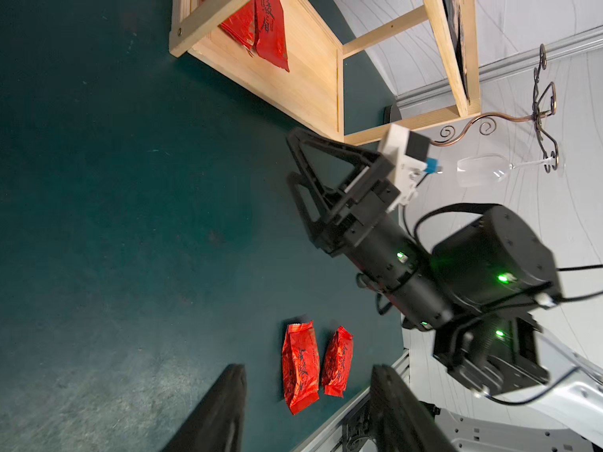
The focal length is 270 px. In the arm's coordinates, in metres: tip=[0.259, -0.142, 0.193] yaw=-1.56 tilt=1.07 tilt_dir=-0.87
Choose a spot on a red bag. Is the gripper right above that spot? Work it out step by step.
Red bag: at (299, 347)
Where the gripper would land: (111, 320)
Gap right in the image ≈ 0.208 m
Gap up in the image ≈ -0.063 m
Image right, in the arm's axes = (cos(yaw), sin(yaw)) = (cos(-1.56), sin(-1.56)) = (0.011, -1.000)
Image up, in the arm's axes = (-sin(yaw), cos(yaw)) = (1.000, 0.011)
Move = gap right · image right + gap up · image up = 0.208 · (0.011, -1.000) + (-0.063) · (1.000, 0.011) = (-0.061, -0.209) m
New position = tip + move = (0.259, -0.142) + (-0.061, -0.209) = (0.198, -0.351) m
Distance to move = √((-0.061)² + (-0.209)²) = 0.218 m
Lined up (within 0.02 m)? 0.218 ≥ 0.02, so no
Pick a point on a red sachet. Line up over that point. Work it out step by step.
Red sachet: at (271, 23)
Where the gripper would land: (111, 320)
Gap right in the image ≈ 0.108 m
Gap up in the image ≈ 0.282 m
Image right, in the arm's axes = (cos(yaw), sin(yaw)) = (cos(-1.56), sin(-1.56)) = (0.011, -1.000)
Image up, in the arm's axes = (-sin(yaw), cos(yaw)) = (1.000, 0.011)
Move = gap right · image right + gap up · image up = 0.108 · (0.011, -1.000) + 0.282 · (1.000, 0.011) = (0.283, -0.105) m
New position = tip + move = (0.259, -0.142) + (0.283, -0.105) = (0.542, -0.247) m
Distance to move = √(0.283² + (-0.105)²) = 0.302 m
Lined up before moving (within 0.02 m)? 0.302 ≥ 0.02, so no
